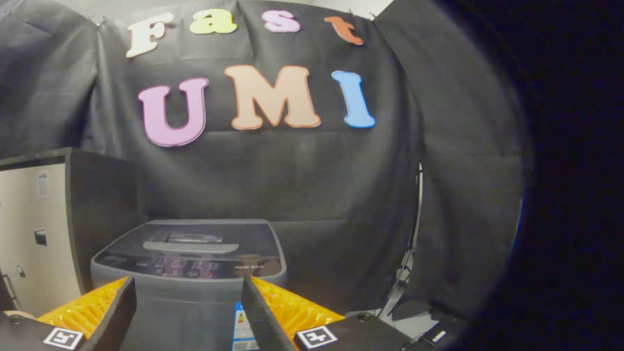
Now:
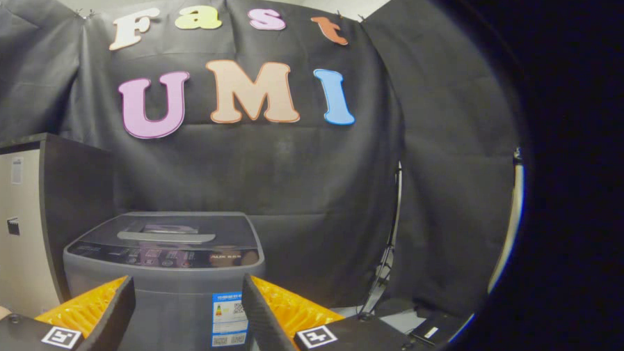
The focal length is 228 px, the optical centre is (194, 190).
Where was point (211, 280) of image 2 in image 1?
[234, 289]
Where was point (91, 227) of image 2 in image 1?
[116, 236]
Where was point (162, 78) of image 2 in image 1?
[181, 85]
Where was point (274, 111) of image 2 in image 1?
[295, 116]
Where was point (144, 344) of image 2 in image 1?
[166, 349]
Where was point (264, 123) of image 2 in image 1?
[285, 129]
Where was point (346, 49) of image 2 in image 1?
[361, 49]
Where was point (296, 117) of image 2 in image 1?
[316, 121]
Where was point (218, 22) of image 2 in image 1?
[233, 26]
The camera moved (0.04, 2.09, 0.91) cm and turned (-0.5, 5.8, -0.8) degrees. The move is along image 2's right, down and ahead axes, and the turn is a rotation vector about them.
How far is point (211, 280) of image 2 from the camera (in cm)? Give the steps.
In image 1: (234, 289)
Lens distortion: too large to triangulate
Estimated depth ≈ 30.0 cm
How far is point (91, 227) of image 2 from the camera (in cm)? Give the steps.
In image 1: (116, 236)
Lens distortion: too large to triangulate
Estimated depth ≈ 50.3 cm
